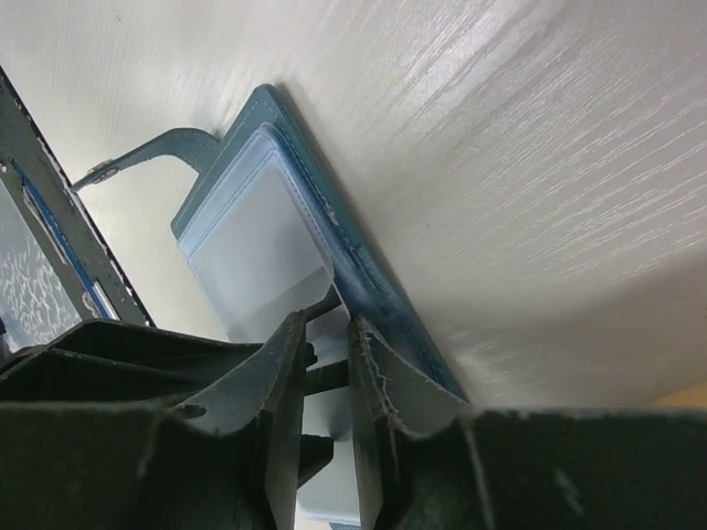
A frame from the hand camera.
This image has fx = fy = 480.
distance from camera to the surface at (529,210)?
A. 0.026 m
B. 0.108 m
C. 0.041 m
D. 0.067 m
B
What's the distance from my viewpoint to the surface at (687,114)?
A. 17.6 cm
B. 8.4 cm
B
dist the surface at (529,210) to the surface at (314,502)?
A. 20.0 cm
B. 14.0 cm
B
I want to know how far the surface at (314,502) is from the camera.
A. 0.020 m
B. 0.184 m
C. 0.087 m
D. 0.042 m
B
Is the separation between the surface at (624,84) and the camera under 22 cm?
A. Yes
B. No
A
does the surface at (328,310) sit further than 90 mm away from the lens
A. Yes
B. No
A
